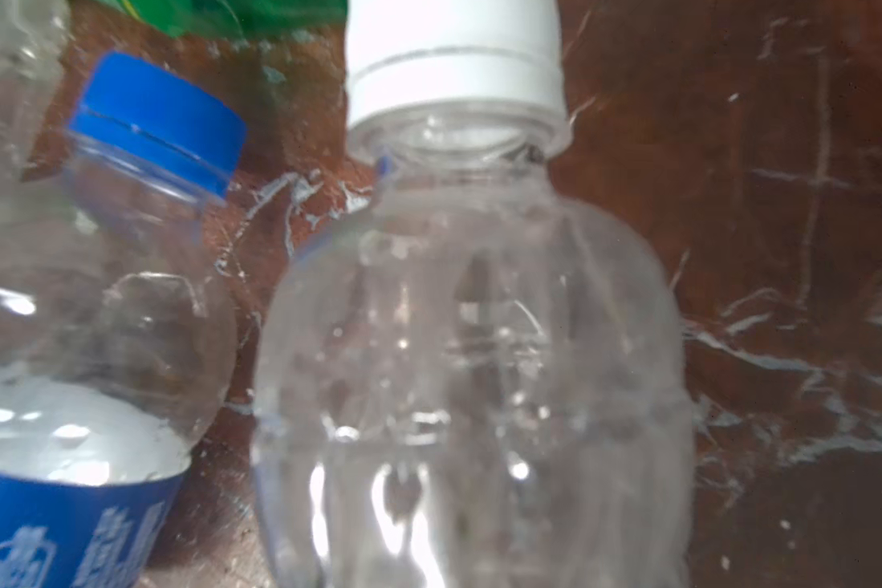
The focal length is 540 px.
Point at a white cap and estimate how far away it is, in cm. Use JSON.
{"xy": [453, 32], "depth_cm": 6.9}
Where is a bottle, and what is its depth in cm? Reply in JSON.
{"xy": [46, 346], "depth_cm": 9.2}
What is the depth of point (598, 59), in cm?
14.7
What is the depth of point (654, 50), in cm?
14.8
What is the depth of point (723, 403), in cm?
14.5
